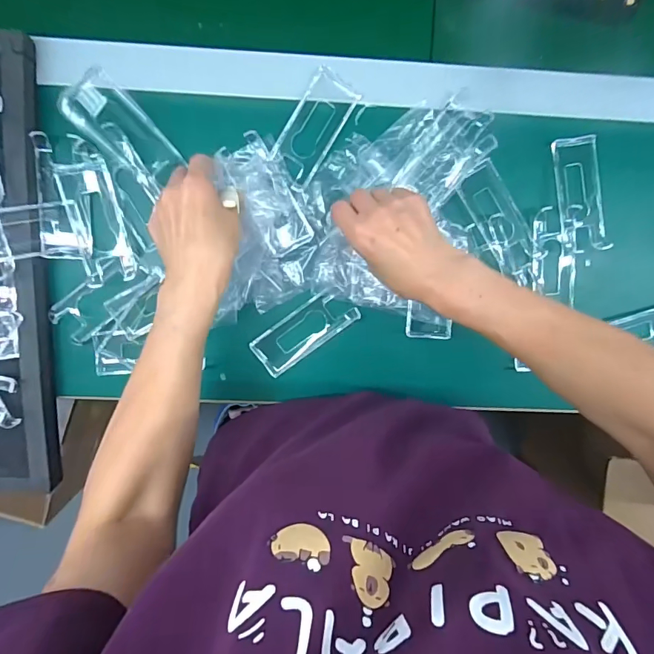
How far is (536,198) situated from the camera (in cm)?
41.9

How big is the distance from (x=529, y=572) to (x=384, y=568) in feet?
0.19

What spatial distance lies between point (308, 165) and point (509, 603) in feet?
1.18

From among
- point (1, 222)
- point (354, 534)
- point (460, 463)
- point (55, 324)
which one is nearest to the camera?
point (354, 534)

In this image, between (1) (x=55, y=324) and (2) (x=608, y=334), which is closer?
(2) (x=608, y=334)

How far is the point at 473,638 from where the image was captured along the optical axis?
13.6cm

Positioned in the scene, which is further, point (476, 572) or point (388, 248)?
point (388, 248)

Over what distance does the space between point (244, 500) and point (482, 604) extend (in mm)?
111

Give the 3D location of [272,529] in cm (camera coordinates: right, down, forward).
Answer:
(-2.3, 8.6, 17.7)

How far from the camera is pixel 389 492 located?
21.4 cm

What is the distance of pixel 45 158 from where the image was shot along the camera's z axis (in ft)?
1.24

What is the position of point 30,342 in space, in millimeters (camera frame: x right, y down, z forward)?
(-283, 15, 396)

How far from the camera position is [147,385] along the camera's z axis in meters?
0.29

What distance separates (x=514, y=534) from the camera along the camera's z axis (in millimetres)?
183

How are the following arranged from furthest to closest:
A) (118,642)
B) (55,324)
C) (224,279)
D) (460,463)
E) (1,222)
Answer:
(55,324) → (1,222) → (224,279) → (460,463) → (118,642)

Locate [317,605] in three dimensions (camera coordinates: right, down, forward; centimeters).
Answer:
(-0.3, 10.1, 15.0)

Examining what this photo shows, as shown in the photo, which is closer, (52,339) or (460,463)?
(460,463)

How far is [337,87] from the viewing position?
386mm

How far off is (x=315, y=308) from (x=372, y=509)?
0.25 metres

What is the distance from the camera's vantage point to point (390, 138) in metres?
0.38

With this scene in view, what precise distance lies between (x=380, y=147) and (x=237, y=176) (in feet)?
0.44

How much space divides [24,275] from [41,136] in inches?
4.93

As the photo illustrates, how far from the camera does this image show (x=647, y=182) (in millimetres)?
431
